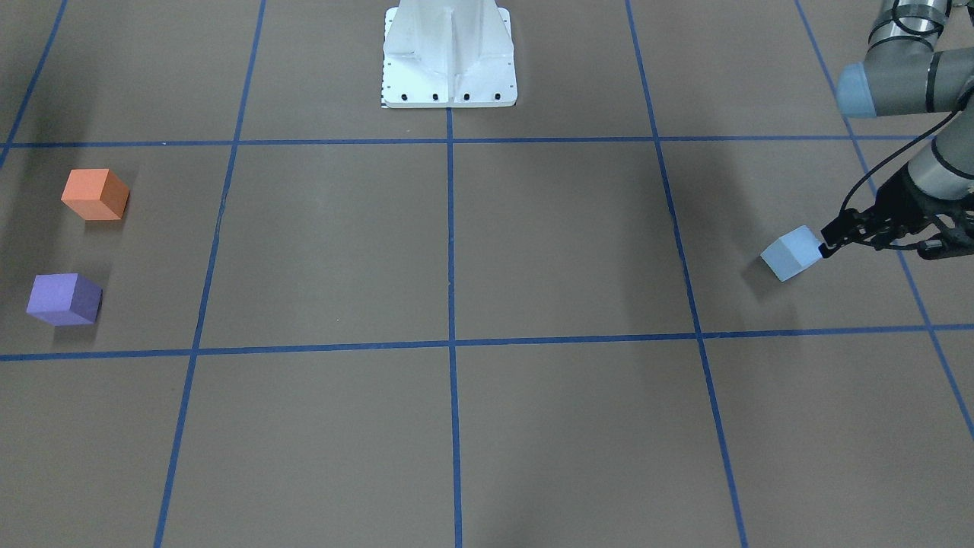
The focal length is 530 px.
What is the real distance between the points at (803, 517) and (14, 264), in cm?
127.4
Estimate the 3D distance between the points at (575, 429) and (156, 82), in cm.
101.1
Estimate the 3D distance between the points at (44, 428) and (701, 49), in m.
1.355
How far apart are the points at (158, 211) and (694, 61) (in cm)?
108.7
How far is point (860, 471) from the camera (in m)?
0.782
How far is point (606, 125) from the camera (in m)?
1.031
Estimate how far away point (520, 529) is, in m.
0.728
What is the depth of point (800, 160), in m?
1.020
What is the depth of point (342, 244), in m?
0.896
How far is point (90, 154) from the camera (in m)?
0.951
